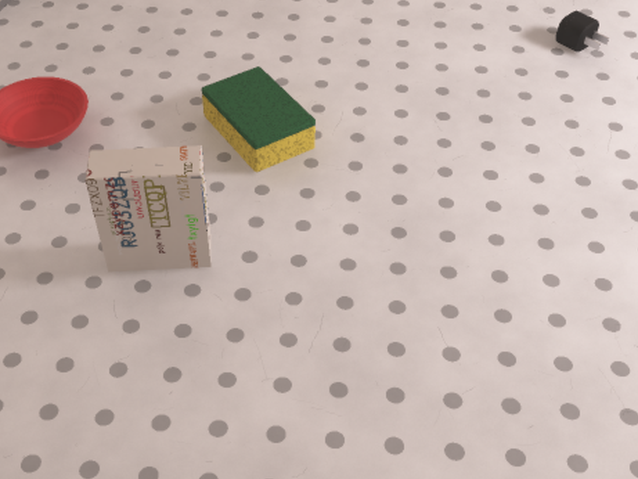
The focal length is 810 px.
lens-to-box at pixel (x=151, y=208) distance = 51cm
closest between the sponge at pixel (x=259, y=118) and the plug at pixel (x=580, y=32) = the sponge
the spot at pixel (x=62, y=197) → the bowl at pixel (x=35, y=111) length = 11cm
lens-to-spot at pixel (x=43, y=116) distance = 66cm
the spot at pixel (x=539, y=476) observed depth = 46cm
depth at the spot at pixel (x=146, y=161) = 50cm
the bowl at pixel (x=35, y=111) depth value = 67cm
